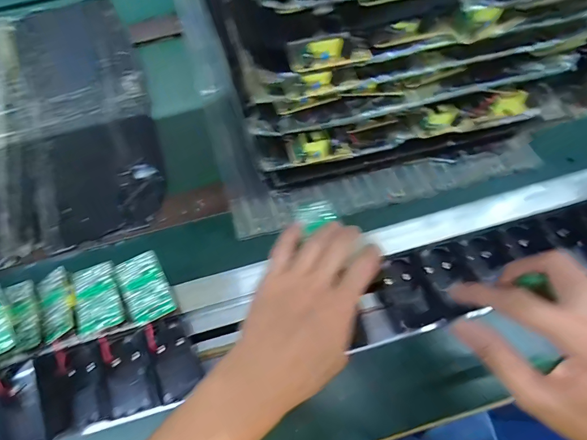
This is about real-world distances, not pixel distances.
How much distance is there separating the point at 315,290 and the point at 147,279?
6.22 inches

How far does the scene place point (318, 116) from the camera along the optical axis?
36.2cm

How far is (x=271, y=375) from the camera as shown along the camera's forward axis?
0.862 feet

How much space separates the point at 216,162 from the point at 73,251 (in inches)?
8.46

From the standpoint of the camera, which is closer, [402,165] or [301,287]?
[301,287]

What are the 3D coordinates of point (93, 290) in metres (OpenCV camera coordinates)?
(-0.188, 0.066, 0.308)

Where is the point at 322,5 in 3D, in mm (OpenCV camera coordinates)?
(18, -146, 255)

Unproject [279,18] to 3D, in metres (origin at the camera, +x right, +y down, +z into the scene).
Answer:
(-0.012, -0.157, 0.289)

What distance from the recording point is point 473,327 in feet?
0.890

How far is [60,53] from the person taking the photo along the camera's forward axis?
549 mm

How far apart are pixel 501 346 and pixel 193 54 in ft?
1.809

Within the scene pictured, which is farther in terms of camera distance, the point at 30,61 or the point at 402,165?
the point at 30,61

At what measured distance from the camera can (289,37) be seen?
29.5 centimetres

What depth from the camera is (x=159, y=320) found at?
0.315 m

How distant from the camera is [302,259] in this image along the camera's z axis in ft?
0.968

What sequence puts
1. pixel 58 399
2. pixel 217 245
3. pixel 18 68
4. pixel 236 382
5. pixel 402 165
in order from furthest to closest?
1. pixel 18 68
2. pixel 402 165
3. pixel 217 245
4. pixel 58 399
5. pixel 236 382

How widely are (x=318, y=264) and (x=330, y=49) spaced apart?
0.178m

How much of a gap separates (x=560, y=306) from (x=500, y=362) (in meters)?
0.053

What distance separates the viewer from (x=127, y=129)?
1.614ft

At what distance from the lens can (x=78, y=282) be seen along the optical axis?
0.310m

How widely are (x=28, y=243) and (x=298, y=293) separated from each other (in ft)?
1.180

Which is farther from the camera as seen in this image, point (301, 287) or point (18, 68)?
point (18, 68)

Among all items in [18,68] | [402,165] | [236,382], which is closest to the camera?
[236,382]
